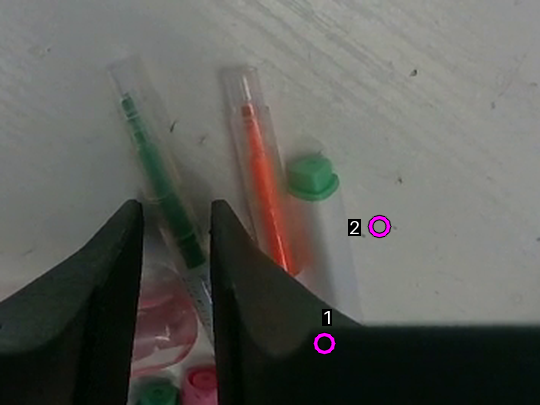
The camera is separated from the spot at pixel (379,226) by 16.2 cm.
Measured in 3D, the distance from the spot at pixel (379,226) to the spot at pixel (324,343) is 13.0 cm.
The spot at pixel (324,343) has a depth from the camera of 3.5 cm.
